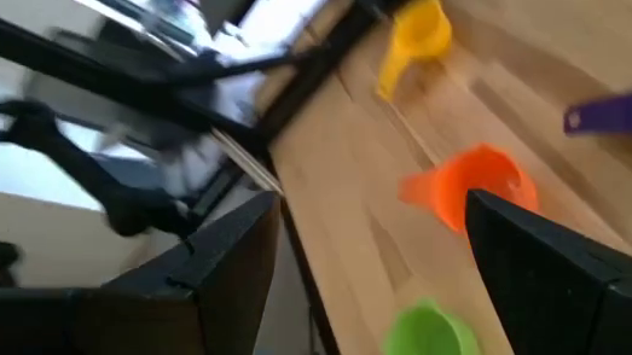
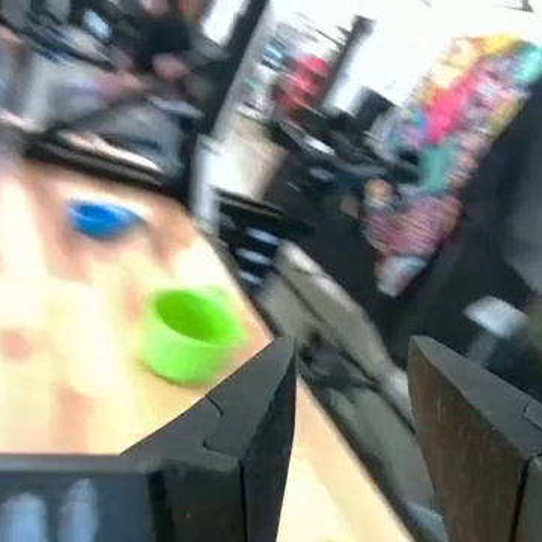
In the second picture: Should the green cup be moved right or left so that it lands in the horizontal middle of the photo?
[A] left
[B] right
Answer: [B] right
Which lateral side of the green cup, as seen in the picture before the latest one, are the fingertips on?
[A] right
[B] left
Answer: [B] left
